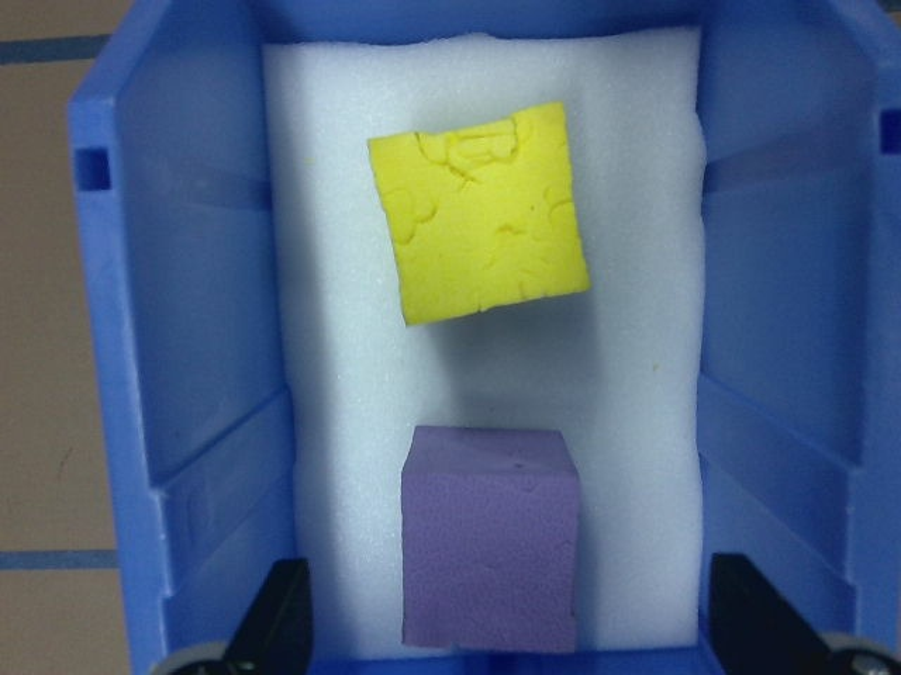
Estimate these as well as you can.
(1) Edge to edge, how wide is the yellow block seen at 479,211 (cm)? Digits only.
Solution: 6.0
(2) I'd like to know the distance between the purple block seen at 490,535 and the white foam liner seen at 338,169. Report lengths in cm. Digits only.
Solution: 14.3
